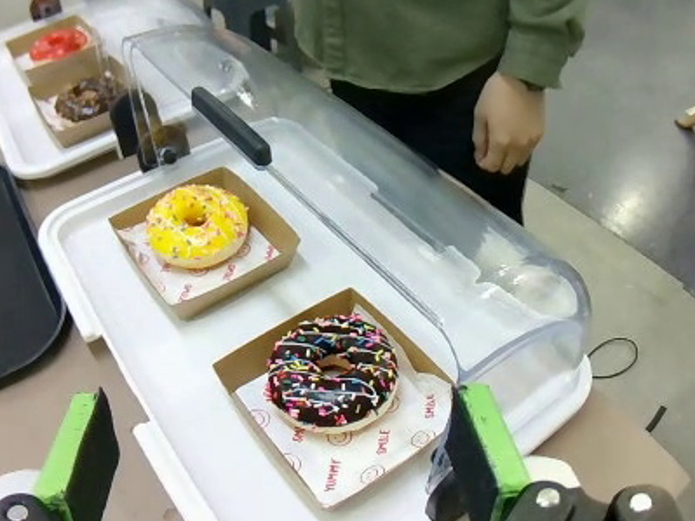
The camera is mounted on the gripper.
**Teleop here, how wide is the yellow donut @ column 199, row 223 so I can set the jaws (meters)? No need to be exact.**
0.09

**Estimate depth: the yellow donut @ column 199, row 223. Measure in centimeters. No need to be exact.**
58

